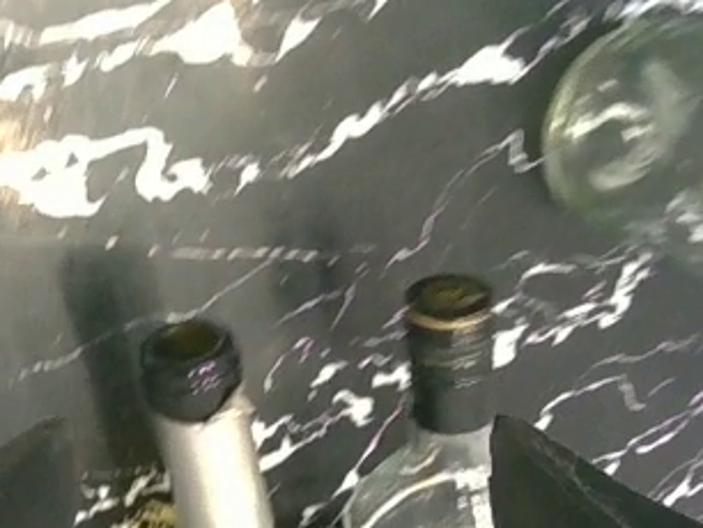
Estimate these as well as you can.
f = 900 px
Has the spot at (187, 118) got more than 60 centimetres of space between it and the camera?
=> no
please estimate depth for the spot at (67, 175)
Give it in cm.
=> 25.5 centimetres
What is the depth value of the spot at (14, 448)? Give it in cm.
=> 11.7 centimetres
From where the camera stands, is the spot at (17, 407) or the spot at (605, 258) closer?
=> the spot at (17, 407)
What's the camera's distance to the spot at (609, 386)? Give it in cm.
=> 44.3 centimetres
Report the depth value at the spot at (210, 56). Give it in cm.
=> 26.6 centimetres
